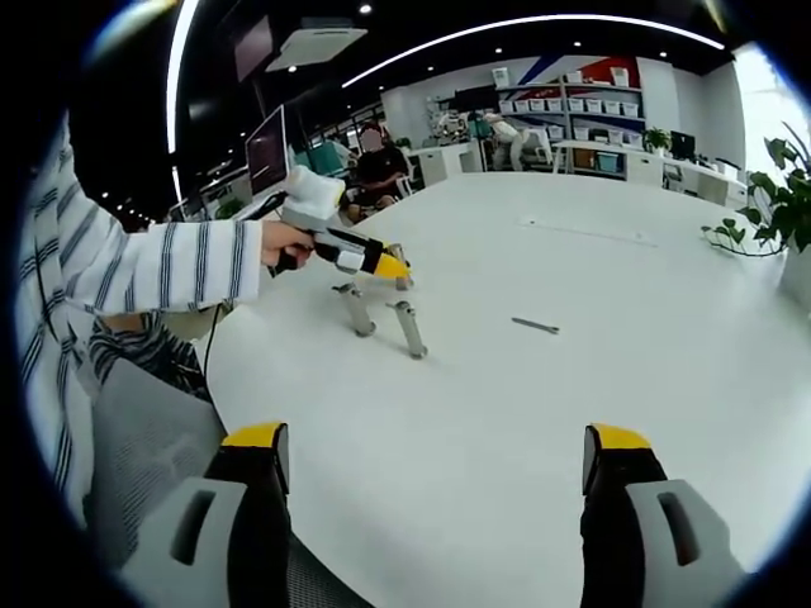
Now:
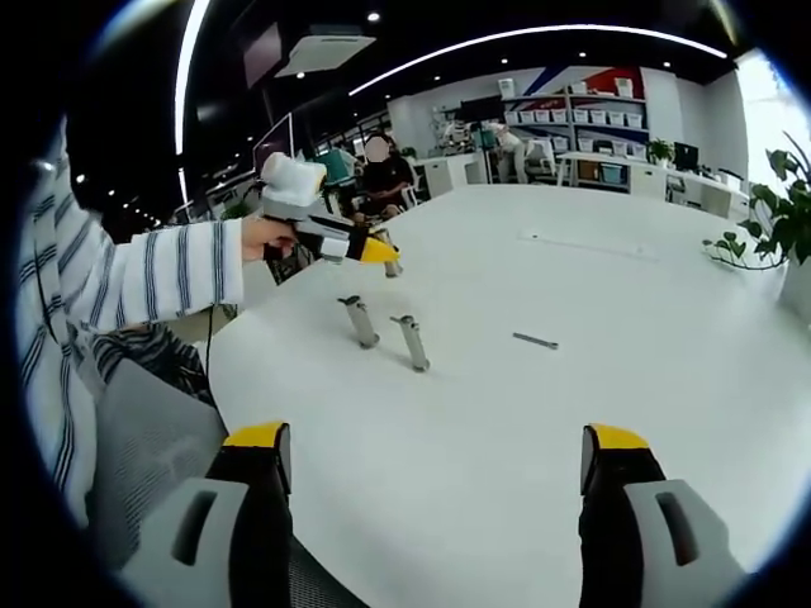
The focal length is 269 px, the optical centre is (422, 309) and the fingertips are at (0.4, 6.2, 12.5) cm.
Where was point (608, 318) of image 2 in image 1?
[608, 303]
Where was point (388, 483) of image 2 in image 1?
[387, 474]
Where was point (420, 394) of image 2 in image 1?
[418, 383]
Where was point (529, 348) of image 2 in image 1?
[528, 333]
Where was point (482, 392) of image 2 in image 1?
[481, 379]
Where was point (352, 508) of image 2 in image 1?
[351, 501]
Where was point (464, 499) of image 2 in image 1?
[464, 491]
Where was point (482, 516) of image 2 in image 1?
[482, 509]
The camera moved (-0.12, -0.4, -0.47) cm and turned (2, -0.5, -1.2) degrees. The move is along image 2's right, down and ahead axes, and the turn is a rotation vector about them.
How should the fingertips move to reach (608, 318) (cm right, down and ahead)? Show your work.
In image 1: (608, 303)
Lens distortion: too large to triangulate
Depth by eye ≈ 26.9 cm
Right of the camera ≈ 22.6 cm
Down from the camera ≈ 1.1 cm
Offset = (right, down, depth) - fingertips = (22.6, 1.1, 26.9) - (0.4, 6.2, 12.5) = (22.2, -5.1, 14.4) cm
Is that point where the fingertips would close? no
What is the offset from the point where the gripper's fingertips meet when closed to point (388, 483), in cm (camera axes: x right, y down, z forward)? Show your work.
In image 1: (387, 474)
Lens distortion: too large to triangulate
Depth by eye ≈ 17.8 cm
Right of the camera ≈ -2.7 cm
Down from the camera ≈ 13.6 cm
Offset = (right, down, depth) - fingertips = (-2.7, 13.6, 17.8) - (0.4, 6.2, 12.5) = (-3.1, 7.4, 5.3) cm
Is that point where the fingertips would close? no
